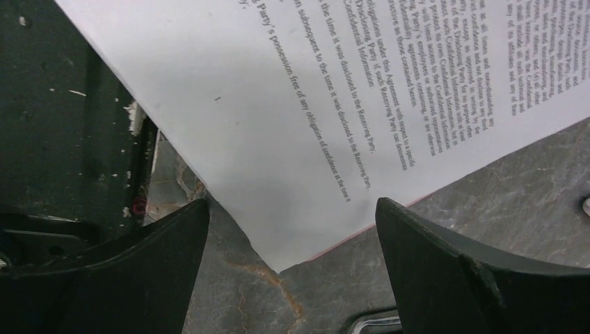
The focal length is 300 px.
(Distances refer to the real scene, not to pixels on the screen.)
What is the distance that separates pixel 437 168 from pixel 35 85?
187 millimetres

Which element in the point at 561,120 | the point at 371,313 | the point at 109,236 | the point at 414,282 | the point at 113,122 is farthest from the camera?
the point at 371,313

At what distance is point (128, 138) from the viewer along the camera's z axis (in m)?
0.126

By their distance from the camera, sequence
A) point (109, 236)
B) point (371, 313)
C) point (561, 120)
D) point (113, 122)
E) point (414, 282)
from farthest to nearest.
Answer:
point (371, 313)
point (561, 120)
point (109, 236)
point (113, 122)
point (414, 282)

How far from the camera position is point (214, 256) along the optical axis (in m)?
0.172

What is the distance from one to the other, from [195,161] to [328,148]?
0.201 ft

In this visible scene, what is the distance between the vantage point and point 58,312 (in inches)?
2.23

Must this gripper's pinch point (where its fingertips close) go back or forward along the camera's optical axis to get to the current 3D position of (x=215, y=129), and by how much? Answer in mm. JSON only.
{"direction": "back", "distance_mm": 23}

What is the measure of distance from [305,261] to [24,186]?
0.147m

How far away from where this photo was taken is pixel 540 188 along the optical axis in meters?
0.208

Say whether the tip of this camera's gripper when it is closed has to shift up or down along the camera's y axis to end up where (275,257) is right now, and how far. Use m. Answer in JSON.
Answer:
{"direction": "down", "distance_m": 0.036}

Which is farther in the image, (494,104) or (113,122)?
(494,104)

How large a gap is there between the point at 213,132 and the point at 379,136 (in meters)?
0.079

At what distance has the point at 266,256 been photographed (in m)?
0.178

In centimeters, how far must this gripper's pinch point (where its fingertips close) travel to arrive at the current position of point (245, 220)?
2.7

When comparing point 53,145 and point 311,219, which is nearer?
point 53,145

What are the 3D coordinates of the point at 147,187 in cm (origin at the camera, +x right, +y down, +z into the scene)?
(-6.9, 0.9, 14.1)

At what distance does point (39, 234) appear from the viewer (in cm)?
13.5

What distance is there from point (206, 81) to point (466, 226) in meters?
0.197

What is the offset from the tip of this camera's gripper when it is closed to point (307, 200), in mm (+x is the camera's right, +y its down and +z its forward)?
(9, 0, 8)

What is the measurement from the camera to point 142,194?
0.142m

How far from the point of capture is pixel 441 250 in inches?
3.27

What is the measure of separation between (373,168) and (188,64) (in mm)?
101

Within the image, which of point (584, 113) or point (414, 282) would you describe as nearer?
point (414, 282)

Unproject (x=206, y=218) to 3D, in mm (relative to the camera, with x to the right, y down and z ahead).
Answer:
(-43, 25, 149)

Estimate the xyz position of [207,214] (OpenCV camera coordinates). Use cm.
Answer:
(-4.3, 2.3, 15.1)

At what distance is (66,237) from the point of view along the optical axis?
0.454ft
